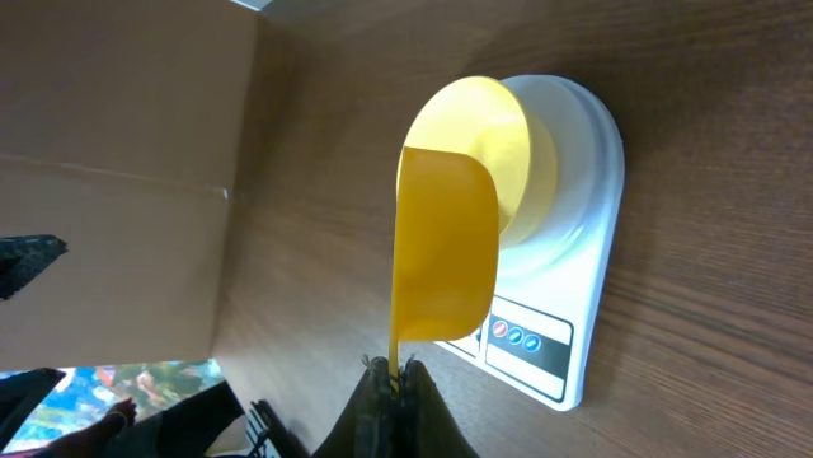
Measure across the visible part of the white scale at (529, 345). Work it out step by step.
Real size ≈ 21.3 cm
Opposite edges: (506, 382), (580, 85)
Size in the image = √((580 - 506)² + (382 - 85)²) = 306 px
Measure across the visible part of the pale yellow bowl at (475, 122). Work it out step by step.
Real size ≈ 11.0 cm
Opposite edges: (436, 94), (547, 213)
Size in the image = √((547 - 436)² + (213 - 94)²) = 163 px
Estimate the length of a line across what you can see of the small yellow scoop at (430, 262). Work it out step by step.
Real size ≈ 2.6 cm
Opposite edges: (393, 261), (495, 266)
Size in the image = √((495 - 393)² + (266 - 261)²) = 102 px
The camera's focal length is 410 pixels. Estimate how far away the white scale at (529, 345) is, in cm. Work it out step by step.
Distance from the camera = focal length × real size / size in the image = 410 × 21.3 / 306 = 28.5 cm
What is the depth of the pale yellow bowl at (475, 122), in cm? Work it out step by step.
Distance from the camera = focal length × real size / size in the image = 410 × 11.0 / 163 = 27.7 cm
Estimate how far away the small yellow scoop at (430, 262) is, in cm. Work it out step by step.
Distance from the camera = focal length × real size / size in the image = 410 × 2.6 / 102 = 10.5 cm
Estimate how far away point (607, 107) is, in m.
0.28
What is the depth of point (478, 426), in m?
0.34
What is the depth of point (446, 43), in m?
0.42
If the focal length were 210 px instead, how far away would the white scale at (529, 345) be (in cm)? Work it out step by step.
Distance from the camera = focal length × real size / size in the image = 210 × 21.3 / 306 = 14.6 cm
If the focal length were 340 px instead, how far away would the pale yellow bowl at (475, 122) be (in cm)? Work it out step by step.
Distance from the camera = focal length × real size / size in the image = 340 × 11.0 / 163 = 22.9 cm
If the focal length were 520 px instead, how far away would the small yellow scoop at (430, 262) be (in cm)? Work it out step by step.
Distance from the camera = focal length × real size / size in the image = 520 × 2.6 / 102 = 13.3 cm
